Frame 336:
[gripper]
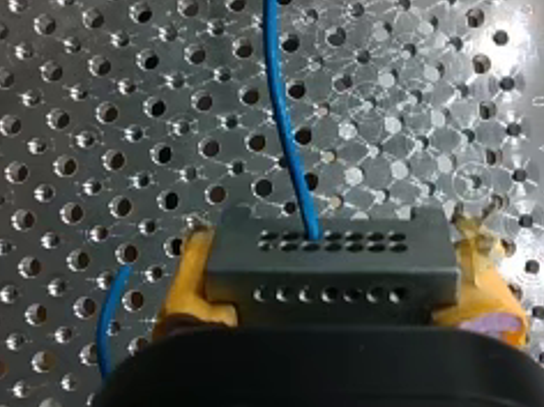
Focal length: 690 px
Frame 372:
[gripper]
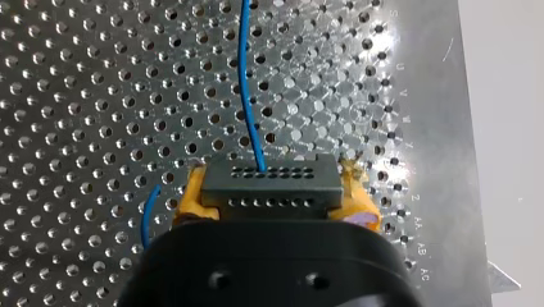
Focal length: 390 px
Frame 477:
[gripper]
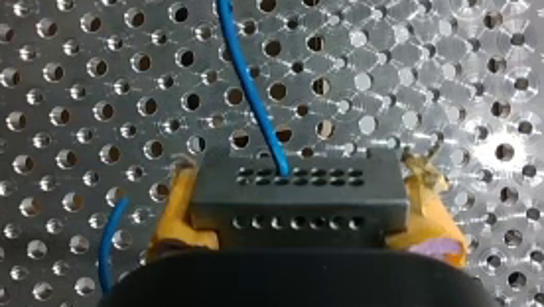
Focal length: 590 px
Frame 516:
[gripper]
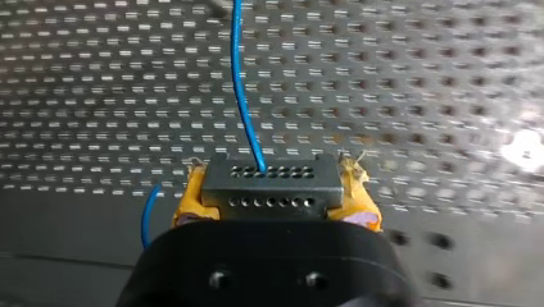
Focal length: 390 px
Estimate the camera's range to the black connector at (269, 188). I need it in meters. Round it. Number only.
0.12
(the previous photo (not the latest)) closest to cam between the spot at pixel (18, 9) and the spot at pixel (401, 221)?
spot at pixel (401, 221)
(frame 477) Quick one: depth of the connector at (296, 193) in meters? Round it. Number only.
0.12
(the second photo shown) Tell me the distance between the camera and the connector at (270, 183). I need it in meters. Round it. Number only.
0.12
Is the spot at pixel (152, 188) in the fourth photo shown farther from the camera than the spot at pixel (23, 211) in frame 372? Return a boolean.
True
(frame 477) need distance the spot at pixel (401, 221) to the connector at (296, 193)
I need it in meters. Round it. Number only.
0.02
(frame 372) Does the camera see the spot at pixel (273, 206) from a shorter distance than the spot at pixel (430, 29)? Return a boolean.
True
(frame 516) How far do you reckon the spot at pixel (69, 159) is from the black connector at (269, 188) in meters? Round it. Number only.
0.33
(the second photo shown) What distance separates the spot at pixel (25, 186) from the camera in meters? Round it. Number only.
0.29
